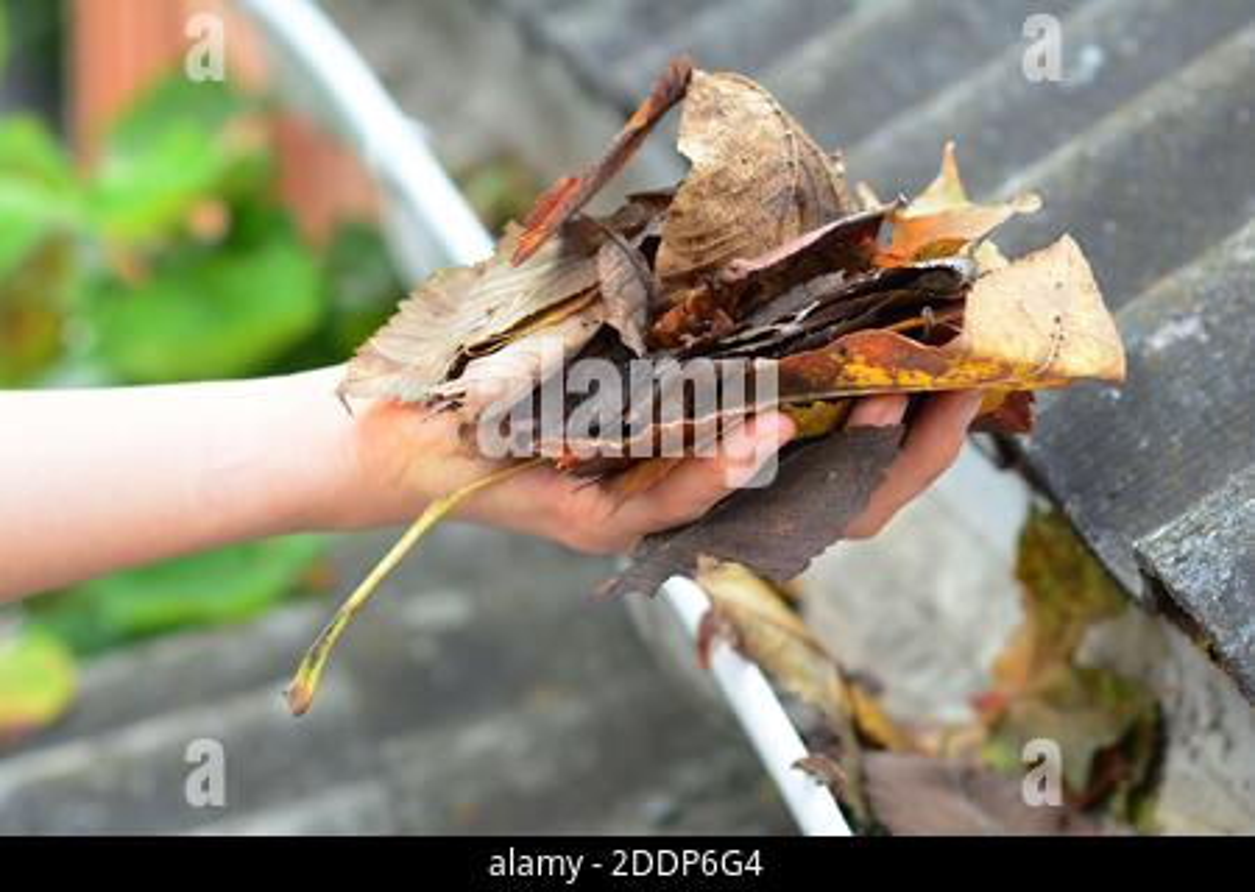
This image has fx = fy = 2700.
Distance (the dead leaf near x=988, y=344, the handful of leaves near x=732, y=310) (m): 0.081
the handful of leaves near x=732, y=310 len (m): 0.210
